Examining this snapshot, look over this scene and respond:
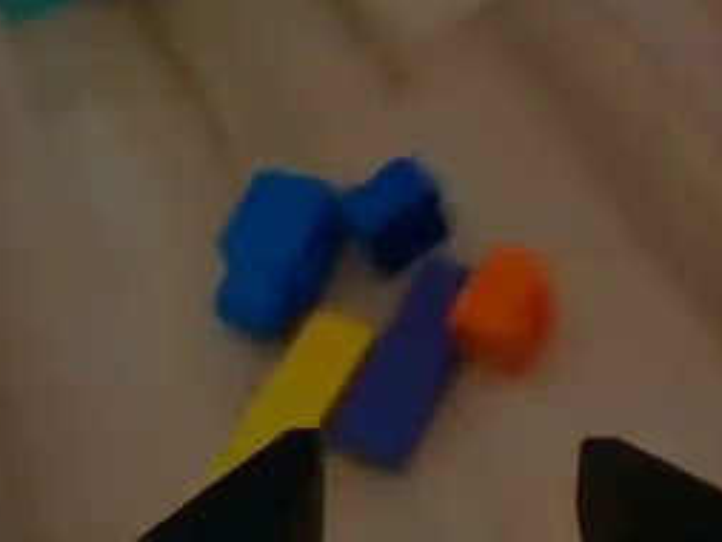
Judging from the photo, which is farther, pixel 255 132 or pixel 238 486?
pixel 255 132

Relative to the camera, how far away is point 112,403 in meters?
0.350

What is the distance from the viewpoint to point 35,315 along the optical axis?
0.384 meters

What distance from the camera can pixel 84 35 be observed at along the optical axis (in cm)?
47.4

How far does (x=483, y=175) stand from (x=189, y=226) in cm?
12.3

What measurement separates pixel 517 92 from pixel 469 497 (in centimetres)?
17.1

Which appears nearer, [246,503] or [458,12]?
[246,503]

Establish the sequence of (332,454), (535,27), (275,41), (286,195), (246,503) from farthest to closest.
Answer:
1. (275,41)
2. (535,27)
3. (286,195)
4. (332,454)
5. (246,503)

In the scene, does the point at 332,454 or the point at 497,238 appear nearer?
the point at 332,454

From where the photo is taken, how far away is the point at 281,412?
0.312 meters

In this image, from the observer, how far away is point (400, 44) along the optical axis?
1.352ft

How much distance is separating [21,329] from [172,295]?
0.221ft

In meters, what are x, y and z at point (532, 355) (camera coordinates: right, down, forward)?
(0.058, 0.029, 0.311)

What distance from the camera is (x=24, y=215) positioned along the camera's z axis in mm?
416

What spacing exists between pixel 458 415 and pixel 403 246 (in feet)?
0.215

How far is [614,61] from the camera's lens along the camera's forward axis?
376 mm

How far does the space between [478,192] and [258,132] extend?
0.346 feet

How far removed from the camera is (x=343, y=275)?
0.352 m

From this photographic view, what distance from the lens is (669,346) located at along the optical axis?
304mm

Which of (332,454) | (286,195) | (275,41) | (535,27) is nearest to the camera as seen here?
(332,454)

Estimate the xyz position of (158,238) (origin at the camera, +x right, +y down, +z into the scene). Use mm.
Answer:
(-84, -13, 388)

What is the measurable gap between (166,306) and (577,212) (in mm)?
163

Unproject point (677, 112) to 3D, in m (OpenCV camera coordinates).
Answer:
(0.121, -0.060, 0.355)
